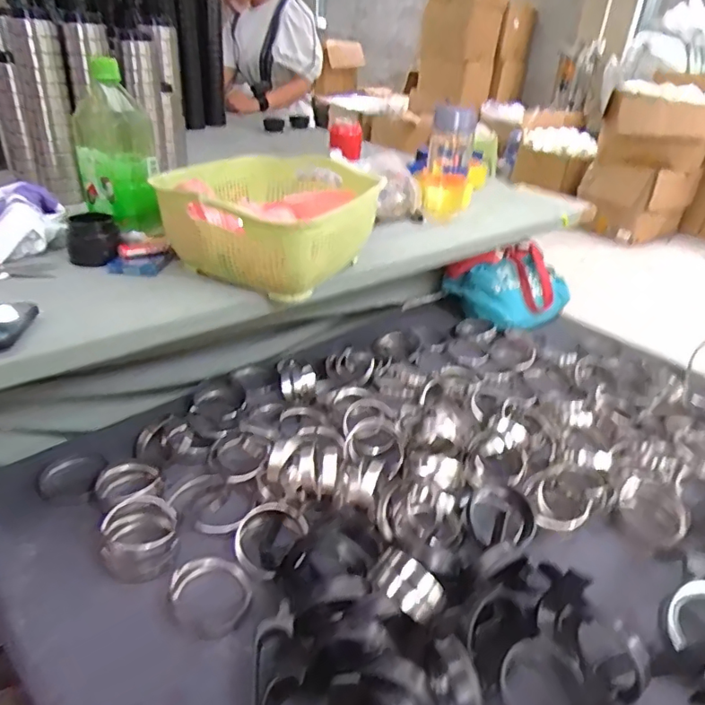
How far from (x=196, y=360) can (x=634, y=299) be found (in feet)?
6.84

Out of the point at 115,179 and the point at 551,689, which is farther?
the point at 115,179

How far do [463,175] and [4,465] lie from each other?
32.07 inches

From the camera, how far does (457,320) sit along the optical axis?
1.01 meters

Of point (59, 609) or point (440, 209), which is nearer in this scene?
point (59, 609)

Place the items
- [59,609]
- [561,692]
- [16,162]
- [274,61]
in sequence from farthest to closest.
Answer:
[274,61], [16,162], [59,609], [561,692]

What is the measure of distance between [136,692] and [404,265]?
573mm

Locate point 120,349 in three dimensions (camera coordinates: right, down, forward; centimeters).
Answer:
(-23.6, -0.3, 54.2)

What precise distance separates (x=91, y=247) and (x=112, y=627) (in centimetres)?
45.0

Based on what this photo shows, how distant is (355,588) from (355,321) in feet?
2.17

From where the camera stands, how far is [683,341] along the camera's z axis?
81.85 inches

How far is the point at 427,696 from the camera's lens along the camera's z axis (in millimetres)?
395

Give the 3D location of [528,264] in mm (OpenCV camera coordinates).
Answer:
(344, -173, 1042)

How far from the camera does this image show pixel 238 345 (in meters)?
0.85

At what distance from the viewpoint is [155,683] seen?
16.66 inches

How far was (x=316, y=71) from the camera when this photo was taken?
8.183ft

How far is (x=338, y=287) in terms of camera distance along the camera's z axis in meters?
0.70

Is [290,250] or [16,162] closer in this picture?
[290,250]

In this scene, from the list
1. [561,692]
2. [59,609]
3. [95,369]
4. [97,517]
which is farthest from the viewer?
[95,369]

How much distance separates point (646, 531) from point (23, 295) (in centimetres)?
74.7

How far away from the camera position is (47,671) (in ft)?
1.44

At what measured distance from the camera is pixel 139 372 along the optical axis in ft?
2.42

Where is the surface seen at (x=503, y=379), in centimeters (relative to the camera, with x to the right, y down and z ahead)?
(22.9, 4.1, 80.8)
